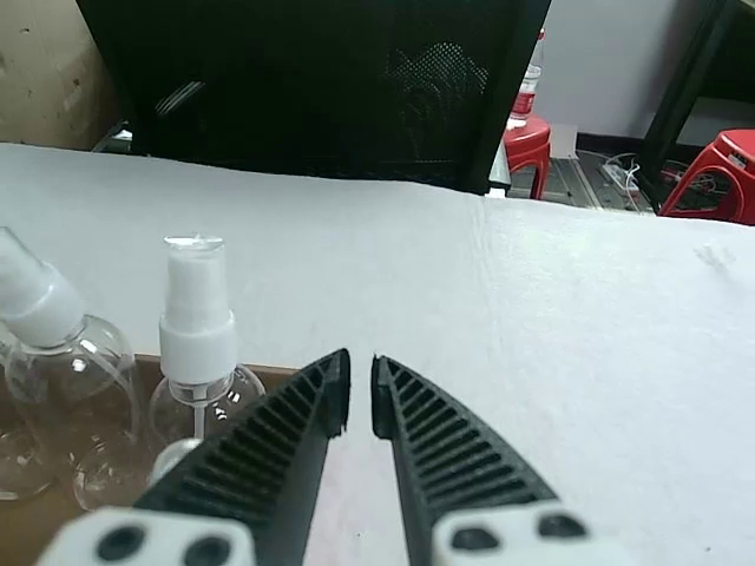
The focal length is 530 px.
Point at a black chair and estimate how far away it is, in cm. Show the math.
Location: (332, 96)
Edge pixels: (120, 97), (516, 97)
Size in the image = 516 - 120 = 396 px
Physical size: about 44.3 cm
Distance = focal length * physical size / size in the image = 530 * 44.3 / 396 = 59.3 cm
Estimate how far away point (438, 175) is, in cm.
66.0
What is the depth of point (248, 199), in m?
0.44
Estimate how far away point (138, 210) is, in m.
0.41
